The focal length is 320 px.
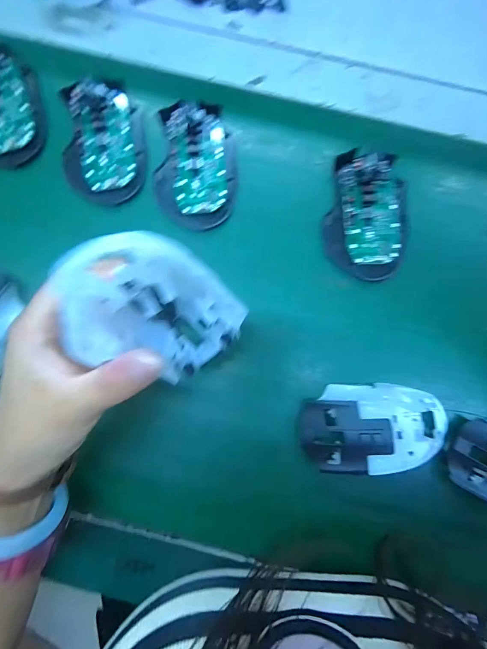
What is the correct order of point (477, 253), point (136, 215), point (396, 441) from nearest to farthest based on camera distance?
point (396, 441)
point (136, 215)
point (477, 253)

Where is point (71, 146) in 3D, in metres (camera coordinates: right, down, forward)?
(-0.158, -0.163, 0.295)

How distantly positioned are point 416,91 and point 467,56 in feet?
0.18

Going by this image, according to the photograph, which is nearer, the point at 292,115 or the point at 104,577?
the point at 104,577

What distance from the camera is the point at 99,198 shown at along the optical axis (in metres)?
0.29

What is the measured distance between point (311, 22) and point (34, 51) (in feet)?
0.87

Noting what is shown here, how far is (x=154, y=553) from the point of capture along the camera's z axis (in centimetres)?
26.2

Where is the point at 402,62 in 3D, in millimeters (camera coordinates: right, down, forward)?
(155, -255, 313)

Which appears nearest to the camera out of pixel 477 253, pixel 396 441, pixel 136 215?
pixel 396 441

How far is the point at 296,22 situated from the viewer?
1.044 feet

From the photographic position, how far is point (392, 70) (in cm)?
31.3

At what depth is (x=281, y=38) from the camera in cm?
31.8

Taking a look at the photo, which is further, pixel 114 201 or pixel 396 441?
pixel 114 201

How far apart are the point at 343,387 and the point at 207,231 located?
18.0cm

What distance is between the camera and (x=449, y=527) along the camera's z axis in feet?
0.87

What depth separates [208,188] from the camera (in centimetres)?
28.9

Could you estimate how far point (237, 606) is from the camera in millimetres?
186

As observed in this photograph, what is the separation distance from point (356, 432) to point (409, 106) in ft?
1.02

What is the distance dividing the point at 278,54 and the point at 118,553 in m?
0.47

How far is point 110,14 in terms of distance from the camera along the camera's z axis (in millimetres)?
311

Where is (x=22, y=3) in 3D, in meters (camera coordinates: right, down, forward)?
(-0.208, -0.303, 0.303)

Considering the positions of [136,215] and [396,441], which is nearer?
[396,441]

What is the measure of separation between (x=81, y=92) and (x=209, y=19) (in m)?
0.15
